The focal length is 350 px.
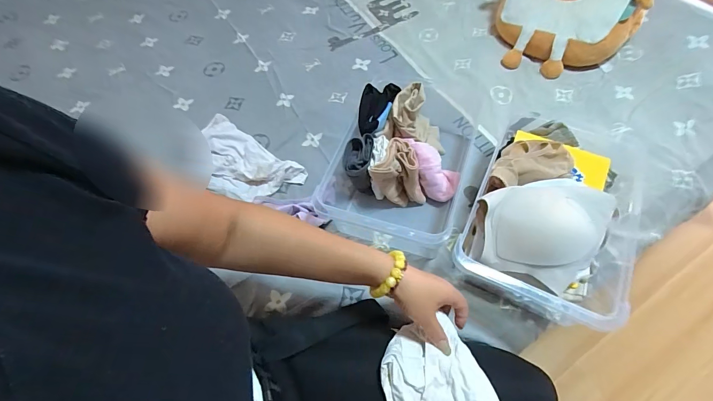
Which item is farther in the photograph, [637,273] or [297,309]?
[637,273]

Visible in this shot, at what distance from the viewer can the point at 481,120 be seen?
2.433 ft

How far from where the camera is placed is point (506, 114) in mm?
747

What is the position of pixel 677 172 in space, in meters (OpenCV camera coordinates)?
(0.591, -0.052, 0.627)

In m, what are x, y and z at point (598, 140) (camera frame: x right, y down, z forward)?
(0.457, -0.113, 0.646)

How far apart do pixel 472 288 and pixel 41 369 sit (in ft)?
1.81

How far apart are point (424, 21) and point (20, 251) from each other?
0.98 metres

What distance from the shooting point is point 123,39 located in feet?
3.32

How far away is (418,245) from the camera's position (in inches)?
24.35

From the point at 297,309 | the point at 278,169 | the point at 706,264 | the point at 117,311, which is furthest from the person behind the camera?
the point at 706,264

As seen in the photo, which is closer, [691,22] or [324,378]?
[324,378]

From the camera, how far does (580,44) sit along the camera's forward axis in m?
0.72

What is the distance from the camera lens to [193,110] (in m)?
0.87

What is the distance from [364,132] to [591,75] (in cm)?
55.5

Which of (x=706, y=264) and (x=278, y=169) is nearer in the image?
(x=278, y=169)

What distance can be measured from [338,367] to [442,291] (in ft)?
0.54

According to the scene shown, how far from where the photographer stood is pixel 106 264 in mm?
201

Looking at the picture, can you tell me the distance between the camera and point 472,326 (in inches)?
22.13

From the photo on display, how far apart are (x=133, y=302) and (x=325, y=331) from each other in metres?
0.31

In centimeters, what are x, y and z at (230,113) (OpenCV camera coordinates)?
(-30.5, -21.1, 85.0)

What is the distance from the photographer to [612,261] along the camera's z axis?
0.59m

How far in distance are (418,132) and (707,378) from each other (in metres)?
0.97

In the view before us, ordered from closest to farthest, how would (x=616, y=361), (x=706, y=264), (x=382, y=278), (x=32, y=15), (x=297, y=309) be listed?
(x=382, y=278), (x=297, y=309), (x=616, y=361), (x=706, y=264), (x=32, y=15)
